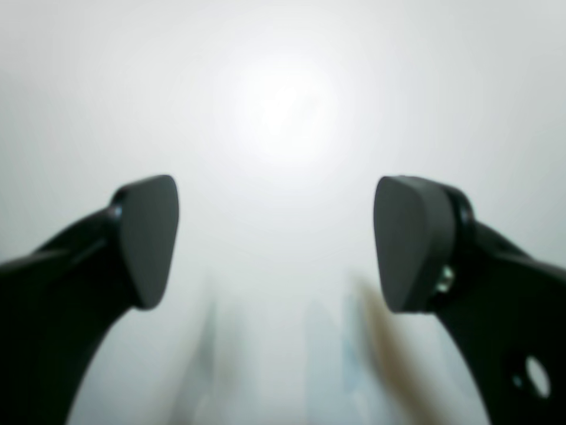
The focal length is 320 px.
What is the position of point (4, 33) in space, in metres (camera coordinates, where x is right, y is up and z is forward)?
(-0.222, 0.142, 0.250)

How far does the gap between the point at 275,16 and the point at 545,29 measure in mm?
168

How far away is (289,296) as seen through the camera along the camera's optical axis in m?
0.19

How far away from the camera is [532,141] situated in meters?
0.19

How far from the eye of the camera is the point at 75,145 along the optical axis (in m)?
0.23

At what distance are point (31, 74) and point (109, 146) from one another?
94mm

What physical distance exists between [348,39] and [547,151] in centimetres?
13.6

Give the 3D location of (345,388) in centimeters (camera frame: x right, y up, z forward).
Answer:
(3.6, -10.1, 18.4)

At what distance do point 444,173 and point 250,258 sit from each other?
127 mm

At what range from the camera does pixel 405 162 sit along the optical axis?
0.19m

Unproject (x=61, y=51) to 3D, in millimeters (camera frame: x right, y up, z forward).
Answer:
(-168, 123, 241)

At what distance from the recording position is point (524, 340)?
2.34 inches

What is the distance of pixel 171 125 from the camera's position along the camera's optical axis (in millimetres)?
219

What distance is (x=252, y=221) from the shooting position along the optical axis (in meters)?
0.20

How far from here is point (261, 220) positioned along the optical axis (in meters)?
0.20

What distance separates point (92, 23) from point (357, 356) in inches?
11.70

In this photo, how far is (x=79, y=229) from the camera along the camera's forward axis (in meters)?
0.07

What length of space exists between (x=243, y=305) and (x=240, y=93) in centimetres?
13.8
